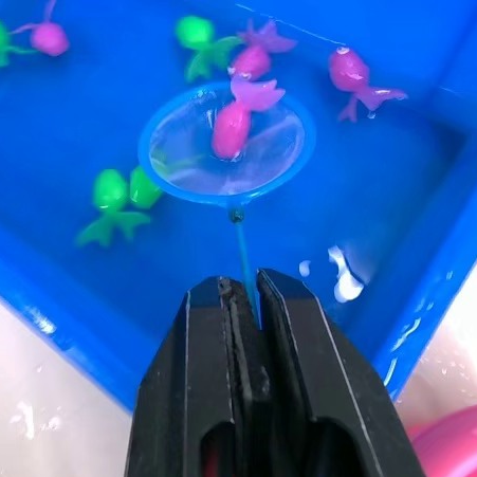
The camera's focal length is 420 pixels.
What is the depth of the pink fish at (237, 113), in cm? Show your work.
Physical size ≈ 3.6 cm
Edge pixels: (213, 147), (260, 82)
Size in the image = √((260 - 213)² + (147 - 82)²) = 80 px
Distance from the camera = focal length × physical size / size in the image = 420 × 3.6 / 80 = 18.9 cm
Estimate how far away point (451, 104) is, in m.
0.194
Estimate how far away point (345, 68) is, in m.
0.198
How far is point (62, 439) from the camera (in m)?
0.202
